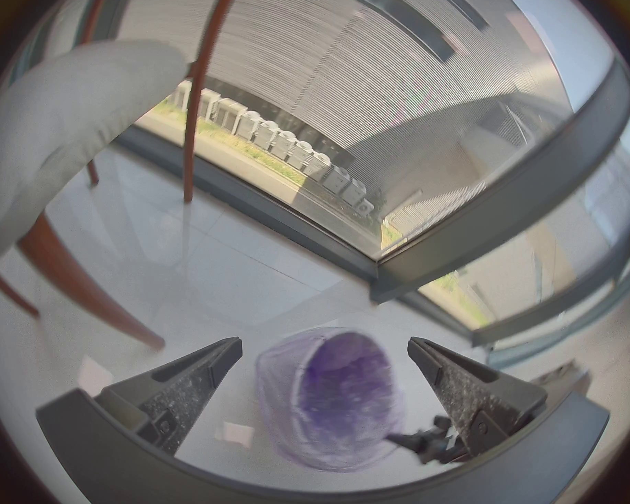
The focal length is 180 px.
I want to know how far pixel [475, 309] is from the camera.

That's 39.9 inches.

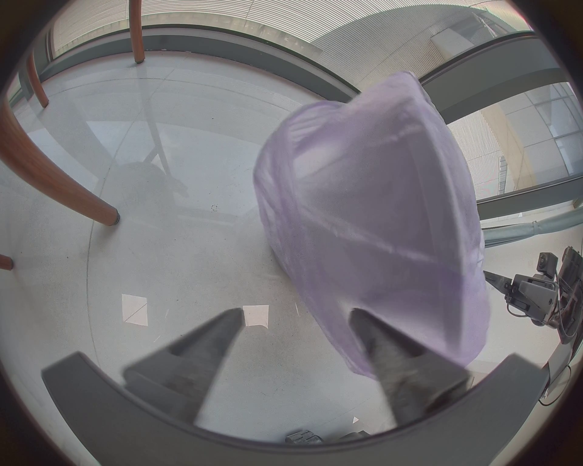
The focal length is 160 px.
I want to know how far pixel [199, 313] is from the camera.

That's 7.5 inches.

